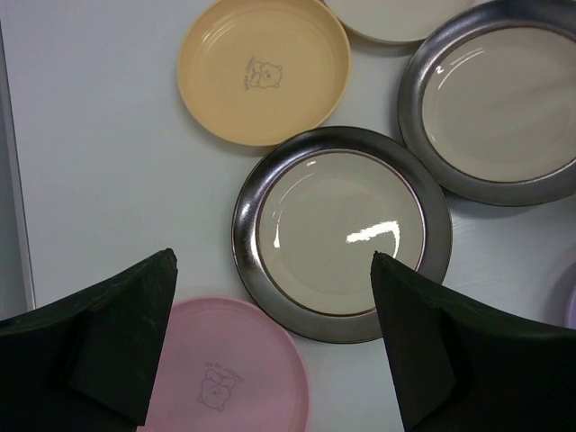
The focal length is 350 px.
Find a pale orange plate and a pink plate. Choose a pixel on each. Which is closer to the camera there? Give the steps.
Pale orange plate: pixel (265, 63), depth ≈ 42.7 cm
Pink plate: pixel (232, 373), depth ≈ 36.7 cm
Comparison: 36.7 < 42.7
Answer: pink plate
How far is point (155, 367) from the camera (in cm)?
12.4
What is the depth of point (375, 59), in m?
0.420
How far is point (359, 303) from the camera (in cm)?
37.2
